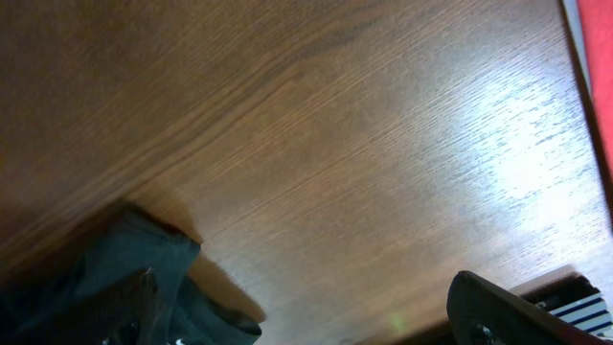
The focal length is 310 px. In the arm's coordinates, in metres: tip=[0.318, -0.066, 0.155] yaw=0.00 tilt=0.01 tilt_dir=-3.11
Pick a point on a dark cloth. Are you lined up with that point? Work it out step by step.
Dark cloth: pixel (137, 247)
Where the gripper would land: (306, 128)
Error right in the image: about -0.157 m
Error up in the image: about -0.114 m
Image right, in the arm's axes = (cos(yaw), sin(yaw)) = (cos(0.00), sin(0.00)) = (1.000, 0.000)
Image up, in the arm's axes = (-sin(yaw), cos(yaw)) = (0.000, 1.000)
Move = error right * image right + error up * image up = -0.157 * (1.000, 0.000) + (-0.114) * (0.000, 1.000) = (-0.157, -0.114) m
Goal = tip + move = (0.318, -0.066) + (-0.157, -0.114) = (0.161, -0.180) m
Length of the move = sqrt((-0.157)^2 + (-0.114)^2) = 0.194 m
Lined up (within 0.02 m)? 0.194 >= 0.02, so no
